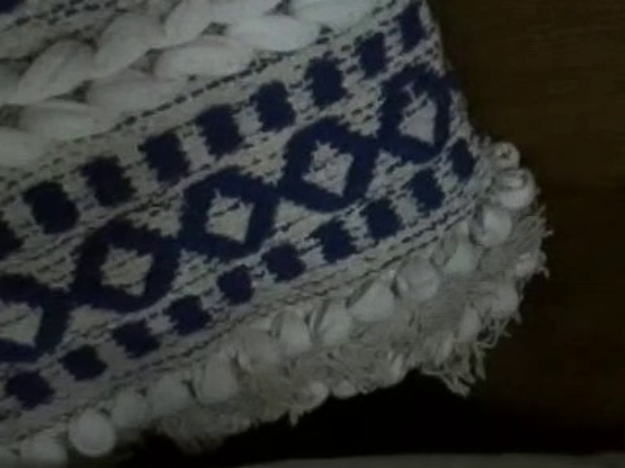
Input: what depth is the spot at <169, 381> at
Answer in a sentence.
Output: From where the picture was taken, the spot at <169, 381> is about 462 mm away.
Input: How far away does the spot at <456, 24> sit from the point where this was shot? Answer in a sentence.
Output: The spot at <456, 24> sits 443 mm from the camera.
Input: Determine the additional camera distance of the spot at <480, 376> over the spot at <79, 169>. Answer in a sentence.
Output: The camera's distance to the spot at <480, 376> is greater than its distance to the spot at <79, 169> by 133 mm.
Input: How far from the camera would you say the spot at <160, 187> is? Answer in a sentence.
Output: The estimated depth of the spot at <160, 187> from the camera is 415 mm.
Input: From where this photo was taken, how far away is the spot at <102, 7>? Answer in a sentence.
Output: Along the camera's viewing axis, the spot at <102, 7> is 383 mm out.
